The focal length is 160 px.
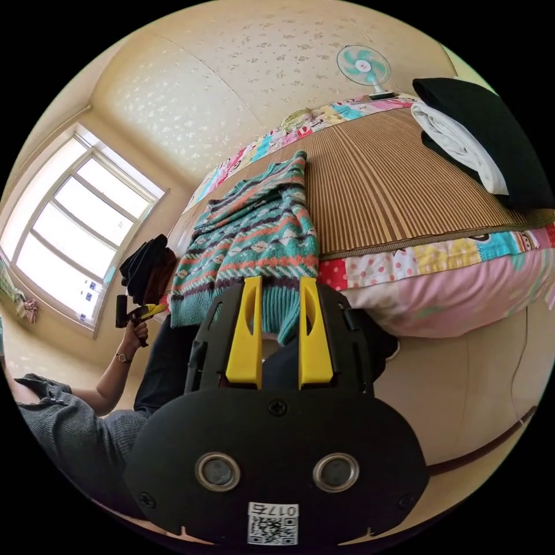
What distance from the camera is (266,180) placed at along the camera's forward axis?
48.1 centimetres

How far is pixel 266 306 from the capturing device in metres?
0.306

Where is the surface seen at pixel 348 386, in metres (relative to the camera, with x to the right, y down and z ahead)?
(0.029, 0.042, 0.054)

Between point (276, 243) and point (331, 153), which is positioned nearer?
point (276, 243)

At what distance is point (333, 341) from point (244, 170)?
1109 millimetres

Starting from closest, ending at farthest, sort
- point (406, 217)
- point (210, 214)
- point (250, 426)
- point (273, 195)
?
1. point (250, 426)
2. point (406, 217)
3. point (273, 195)
4. point (210, 214)

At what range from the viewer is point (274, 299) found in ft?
0.987

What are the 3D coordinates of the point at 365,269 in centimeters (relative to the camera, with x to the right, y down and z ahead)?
(14.1, -2.0, 23.7)

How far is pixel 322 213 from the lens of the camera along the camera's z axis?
1.091ft

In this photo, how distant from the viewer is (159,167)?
1479 millimetres

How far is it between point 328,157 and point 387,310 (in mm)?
518

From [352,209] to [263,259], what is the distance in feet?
0.698

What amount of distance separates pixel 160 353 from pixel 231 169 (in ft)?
4.210

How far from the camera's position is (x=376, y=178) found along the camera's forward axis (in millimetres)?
297

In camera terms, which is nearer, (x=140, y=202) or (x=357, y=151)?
(x=357, y=151)

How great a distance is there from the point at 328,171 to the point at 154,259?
32.60 inches

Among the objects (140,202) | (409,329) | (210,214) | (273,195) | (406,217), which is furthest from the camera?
(140,202)

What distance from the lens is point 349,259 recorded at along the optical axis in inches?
9.99

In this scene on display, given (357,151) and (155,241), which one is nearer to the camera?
(357,151)

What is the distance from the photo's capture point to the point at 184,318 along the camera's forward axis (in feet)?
1.446

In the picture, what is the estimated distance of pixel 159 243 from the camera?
26.68 inches

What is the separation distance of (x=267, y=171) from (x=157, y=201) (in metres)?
1.806

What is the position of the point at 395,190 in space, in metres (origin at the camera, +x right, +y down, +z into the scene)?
(0.249, -0.193, 0.254)
